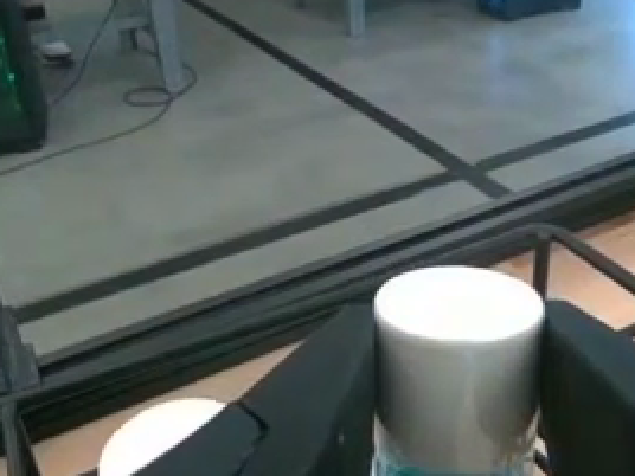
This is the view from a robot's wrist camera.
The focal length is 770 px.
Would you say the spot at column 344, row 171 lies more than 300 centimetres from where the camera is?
no
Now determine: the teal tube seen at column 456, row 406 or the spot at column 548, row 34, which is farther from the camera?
the spot at column 548, row 34
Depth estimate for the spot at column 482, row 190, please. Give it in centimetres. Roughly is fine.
221 centimetres
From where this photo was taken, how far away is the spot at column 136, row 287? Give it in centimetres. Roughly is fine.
192 centimetres
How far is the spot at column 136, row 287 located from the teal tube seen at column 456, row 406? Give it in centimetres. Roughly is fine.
189 centimetres
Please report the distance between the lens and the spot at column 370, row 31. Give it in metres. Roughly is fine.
3.59 metres
